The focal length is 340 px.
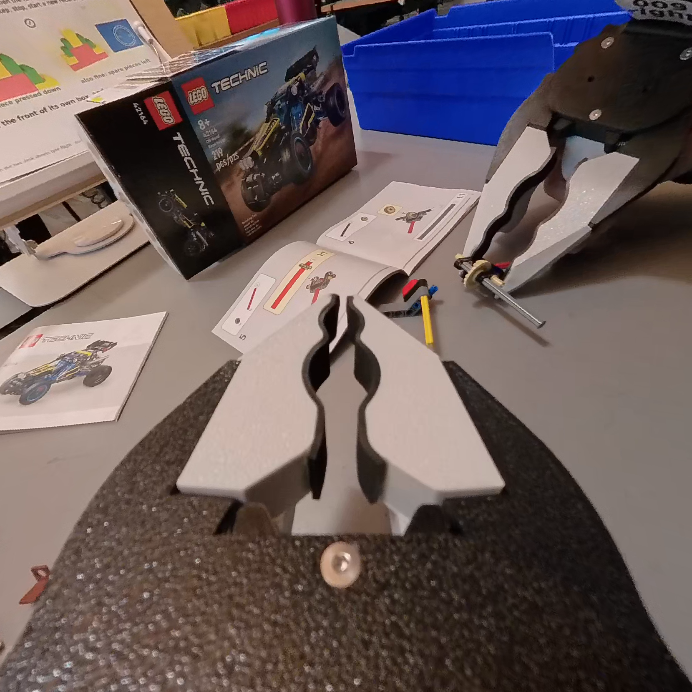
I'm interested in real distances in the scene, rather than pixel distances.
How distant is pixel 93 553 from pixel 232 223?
1.020 feet

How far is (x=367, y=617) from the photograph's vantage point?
0.151 feet

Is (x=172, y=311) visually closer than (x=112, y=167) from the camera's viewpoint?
No

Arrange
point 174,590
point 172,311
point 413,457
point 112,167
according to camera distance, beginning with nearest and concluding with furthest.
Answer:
point 174,590 → point 413,457 → point 112,167 → point 172,311

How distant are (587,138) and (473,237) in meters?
0.09

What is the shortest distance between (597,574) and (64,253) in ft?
1.76

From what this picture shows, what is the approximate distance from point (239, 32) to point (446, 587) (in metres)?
2.27

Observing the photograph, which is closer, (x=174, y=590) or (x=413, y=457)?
(x=174, y=590)

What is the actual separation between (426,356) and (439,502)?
4.4 cm

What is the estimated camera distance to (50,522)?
0.19 meters

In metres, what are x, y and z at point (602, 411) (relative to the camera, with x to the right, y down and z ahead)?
(0.130, 0.033, 0.172)

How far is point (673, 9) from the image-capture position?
6.23 inches

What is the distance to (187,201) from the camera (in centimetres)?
28.0

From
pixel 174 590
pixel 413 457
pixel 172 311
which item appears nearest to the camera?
pixel 174 590

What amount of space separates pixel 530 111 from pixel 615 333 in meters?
0.15

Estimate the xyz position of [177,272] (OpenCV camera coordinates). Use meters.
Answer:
(-0.167, -0.075, 0.330)

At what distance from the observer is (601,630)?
4.6 centimetres

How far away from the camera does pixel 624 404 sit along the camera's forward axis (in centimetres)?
17.2

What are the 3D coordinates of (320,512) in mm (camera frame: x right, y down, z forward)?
(-12, 80, 166)

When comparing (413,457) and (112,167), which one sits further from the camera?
(112,167)

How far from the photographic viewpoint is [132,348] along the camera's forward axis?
0.27 metres

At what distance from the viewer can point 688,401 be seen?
0.17 metres

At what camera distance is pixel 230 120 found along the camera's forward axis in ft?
0.91
